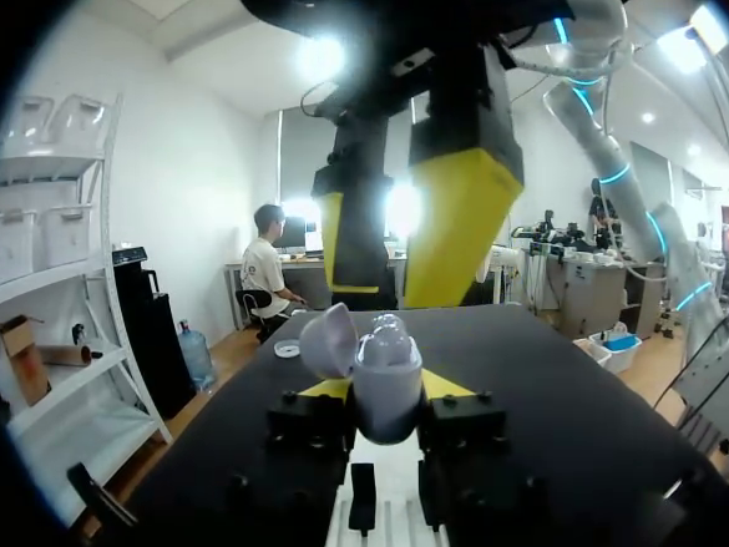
In this picture, how far from the camera is the surface at (547, 161)? [feet] Reply in plain English.
Roughly 8 ft.
Taking depth into account, what's the distance between the surface at (223, 446) and the surface at (261, 180)? [feet] Reply in plain English.
Roughly 10 ft.
Camera-to-surface at (266, 162) range? [feet] Reply in plain English.
Close to 9 ft.
How far is the surface at (266, 162) away from the surface at (547, 161)? [feet] Reply in plain English.
Roughly 11 ft.
